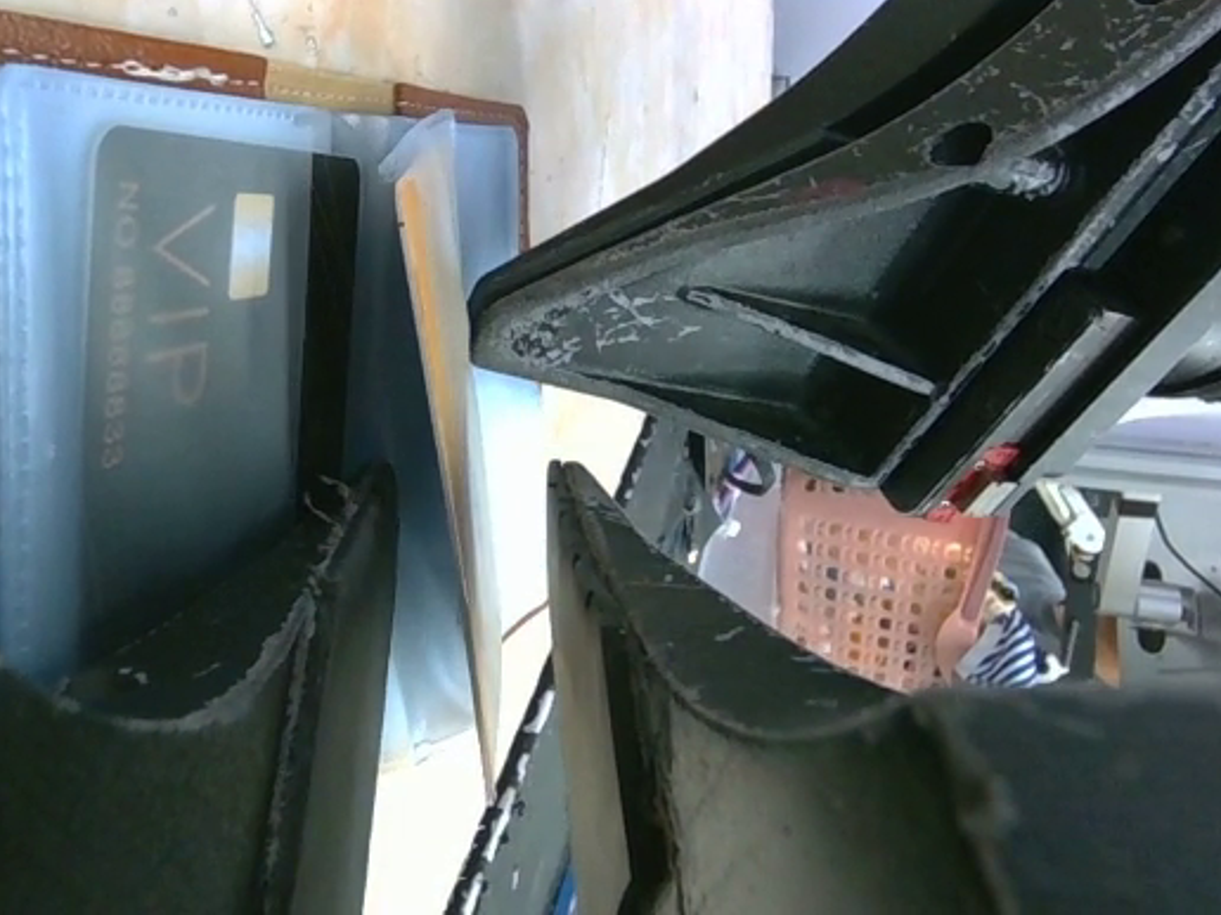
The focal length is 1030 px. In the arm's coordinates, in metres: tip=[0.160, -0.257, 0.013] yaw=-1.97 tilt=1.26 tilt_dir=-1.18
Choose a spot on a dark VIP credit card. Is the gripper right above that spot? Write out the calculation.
Dark VIP credit card: at (188, 372)
Going straight down, the gripper lands at: (461, 480)
Gap right in the picture ≈ -0.057 m
Gap up in the picture ≈ 0.024 m
Picture right, in the arm's axes = (cos(yaw), sin(yaw)) = (cos(-1.97), sin(-1.97)) = (-0.389, -0.921)
Picture up, in the arm's axes = (-sin(yaw), cos(yaw)) = (0.921, -0.389)
Move = gap right × picture right + gap up × picture up = -0.057 × (-0.389, -0.921) + 0.024 × (0.921, -0.389) = (0.044, 0.043) m
New position = tip + move = (0.160, -0.257) + (0.044, 0.043) = (0.204, -0.214) m
Length of the move = √(0.044² + 0.043²) = 0.062 m
Lined up (within 0.02 m)? 0.062 ≥ 0.02, so no
